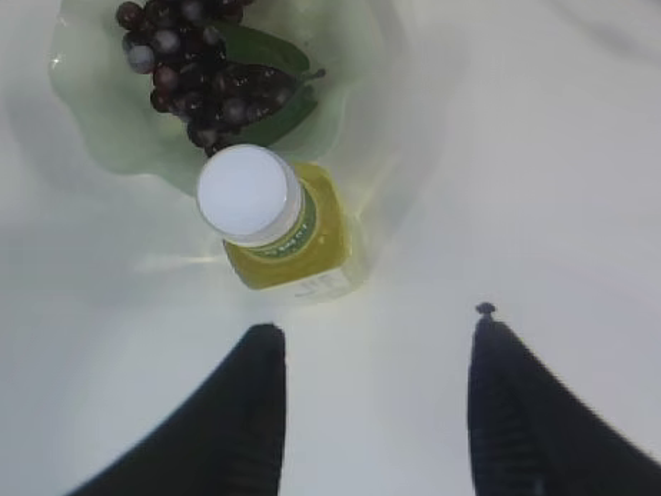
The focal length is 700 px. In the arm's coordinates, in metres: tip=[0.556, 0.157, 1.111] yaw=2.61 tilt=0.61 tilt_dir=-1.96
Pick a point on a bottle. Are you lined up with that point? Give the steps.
Bottle: at (275, 212)
Going straight down, the gripper lands at: (420, 363)
Error right in the image ≈ -0.053 m
Error up in the image ≈ 0.058 m
Image right, in the arm's axes = (cos(yaw), sin(yaw)) = (cos(2.61), sin(2.61)) = (-0.862, 0.507)
Image up, in the arm's axes = (-sin(yaw), cos(yaw)) = (-0.507, -0.862)
Move = error right * image right + error up * image up = -0.053 * (-0.862, 0.507) + 0.058 * (-0.507, -0.862) = (0.016, -0.077) m
Goal = tip + move = (0.556, 0.157) + (0.016, -0.077) = (0.572, 0.080) m
Distance to move = sqrt(0.016^2 + (-0.077)^2) = 0.079 m
Lined up (within 0.02 m)? 0.079 >= 0.02, so no
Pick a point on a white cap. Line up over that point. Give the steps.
White cap: at (251, 190)
Going straight down, the gripper lands at: (420, 363)
Error right in the image ≈ -0.063 m
Error up in the image ≈ 0.067 m
Image right, in the arm's axes = (cos(yaw), sin(yaw)) = (cos(2.61), sin(2.61)) = (-0.862, 0.507)
Image up, in the arm's axes = (-sin(yaw), cos(yaw)) = (-0.507, -0.862)
Move = error right * image right + error up * image up = -0.063 * (-0.862, 0.507) + 0.067 * (-0.507, -0.862) = (0.020, -0.090) m
Goal = tip + move = (0.556, 0.157) + (0.020, -0.090) = (0.576, 0.067) m
Distance to move = sqrt(0.020^2 + (-0.090)^2) = 0.092 m
Lined up to begin with (within 0.02 m)? 0.092 >= 0.02, so no
